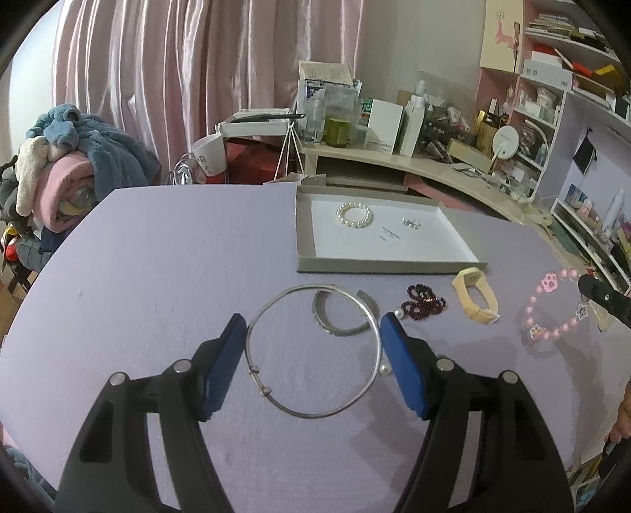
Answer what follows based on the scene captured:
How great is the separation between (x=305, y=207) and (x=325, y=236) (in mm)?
83

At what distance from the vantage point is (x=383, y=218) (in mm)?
419

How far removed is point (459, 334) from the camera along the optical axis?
24.5cm

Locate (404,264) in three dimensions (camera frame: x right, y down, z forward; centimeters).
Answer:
(11.5, 0.9, 29.7)

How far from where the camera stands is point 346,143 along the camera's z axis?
747mm

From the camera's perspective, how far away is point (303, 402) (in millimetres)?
183

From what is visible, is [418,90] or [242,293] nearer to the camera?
[242,293]

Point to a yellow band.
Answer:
(477, 300)

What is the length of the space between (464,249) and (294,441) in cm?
39.3

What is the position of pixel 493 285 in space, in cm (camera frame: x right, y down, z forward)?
(29.4, 4.5, 31.6)

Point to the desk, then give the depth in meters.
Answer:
(158,253), 0.297 meters

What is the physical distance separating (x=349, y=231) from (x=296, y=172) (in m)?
0.455

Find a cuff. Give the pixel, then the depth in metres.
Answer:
(343, 316), 0.258 metres

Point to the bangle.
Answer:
(312, 351)

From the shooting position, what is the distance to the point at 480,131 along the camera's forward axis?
0.891 meters

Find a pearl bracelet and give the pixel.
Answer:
[354,215]

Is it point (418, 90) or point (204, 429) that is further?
point (418, 90)

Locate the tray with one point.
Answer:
[304,241]

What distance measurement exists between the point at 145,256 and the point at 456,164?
1088 millimetres

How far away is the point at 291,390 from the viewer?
0.191m

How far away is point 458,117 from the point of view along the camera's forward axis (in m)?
0.883

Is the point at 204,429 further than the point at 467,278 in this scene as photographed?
No

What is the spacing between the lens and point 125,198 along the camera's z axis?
0.405 m
